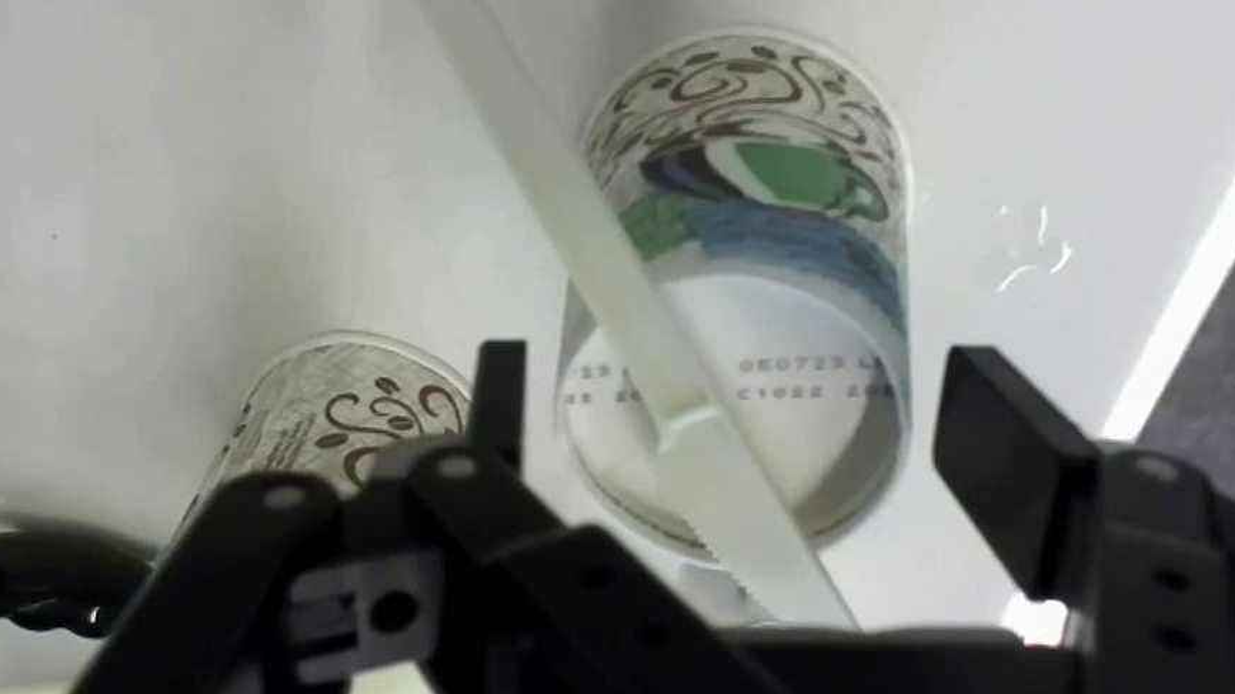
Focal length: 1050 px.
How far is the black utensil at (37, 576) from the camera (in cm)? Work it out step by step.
True size ≈ 3.6 cm
Opposite edges: (31, 628), (44, 531)
Size in the image = √((44 - 31)² + (628 - 531)²) = 98 px
Depth = focal length · true size / size in the image = 1050 · 3.6 / 98 = 38.6 cm
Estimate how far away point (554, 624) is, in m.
0.088
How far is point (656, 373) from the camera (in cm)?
16.2
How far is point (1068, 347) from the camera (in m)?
0.287
